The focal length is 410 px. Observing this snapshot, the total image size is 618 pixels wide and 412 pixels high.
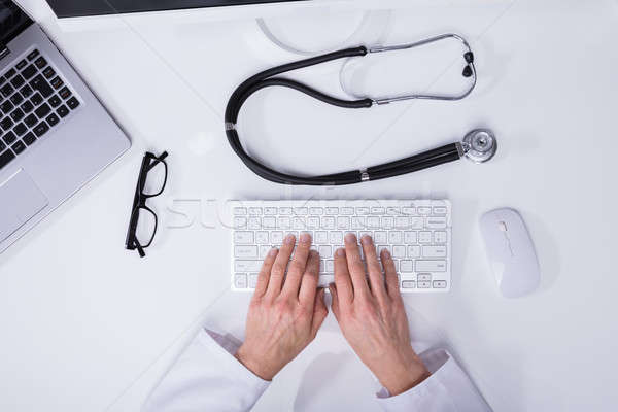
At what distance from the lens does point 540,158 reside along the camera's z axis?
691 millimetres

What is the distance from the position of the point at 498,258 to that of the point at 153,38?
2.28ft

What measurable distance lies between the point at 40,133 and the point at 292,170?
416 millimetres

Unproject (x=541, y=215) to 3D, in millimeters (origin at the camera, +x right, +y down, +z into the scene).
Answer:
(395, 17, 693)

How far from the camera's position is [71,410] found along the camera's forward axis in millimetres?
718

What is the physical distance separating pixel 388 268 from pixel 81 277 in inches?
21.0

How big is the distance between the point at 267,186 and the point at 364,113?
0.21 meters

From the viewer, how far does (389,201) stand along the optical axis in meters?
0.68

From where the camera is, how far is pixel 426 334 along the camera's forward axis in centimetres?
70

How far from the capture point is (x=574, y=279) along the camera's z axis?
27.2 inches

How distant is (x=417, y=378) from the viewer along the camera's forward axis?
695mm

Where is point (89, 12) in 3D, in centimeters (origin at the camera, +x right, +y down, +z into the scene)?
(-30, -26, 55)

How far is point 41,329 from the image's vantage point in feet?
2.35

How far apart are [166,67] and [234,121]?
16cm

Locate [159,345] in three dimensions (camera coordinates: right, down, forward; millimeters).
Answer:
(-261, 243, 708)

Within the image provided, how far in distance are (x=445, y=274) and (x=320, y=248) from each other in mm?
212

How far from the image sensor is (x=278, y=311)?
697mm

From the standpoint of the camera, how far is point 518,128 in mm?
692
